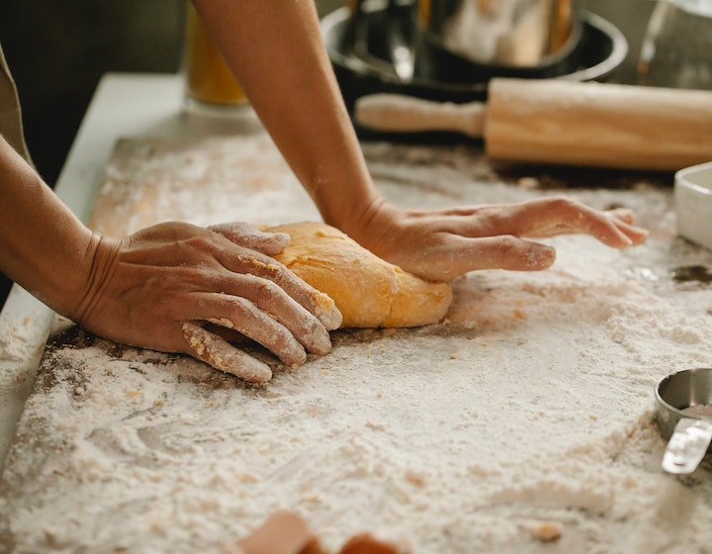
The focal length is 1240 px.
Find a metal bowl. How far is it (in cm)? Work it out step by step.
Position in the image: (440, 66)
Endpoints: (330, 57), (624, 57)
Span in pixels = 624 − 330 = 294 px
Physical span ≈ 26.2 cm
Distance = focal length × physical span / span in pixels = 1240 × 26.2 / 294 = 110.5 cm
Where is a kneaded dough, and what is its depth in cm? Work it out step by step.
Position in the image: (362, 280)
Endpoints: (269, 230), (439, 320)
Span in pixels = √((439 − 269)² + (320 − 230)²) = 192 px
Physical span ≈ 12.1 cm
Distance = focal length × physical span / span in pixels = 1240 × 12.1 / 192 = 78.1 cm
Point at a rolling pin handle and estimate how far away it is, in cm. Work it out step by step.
Position in the image: (418, 115)
Endpoints: (355, 110), (484, 120)
Span in pixels = √((484 − 355)² + (120 − 110)²) = 129 px
Physical span ≈ 10.7 cm
Distance = focal length × physical span / span in pixels = 1240 × 10.7 / 129 = 102.9 cm
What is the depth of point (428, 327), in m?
0.79
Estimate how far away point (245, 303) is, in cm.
73.2
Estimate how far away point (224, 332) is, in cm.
75.0
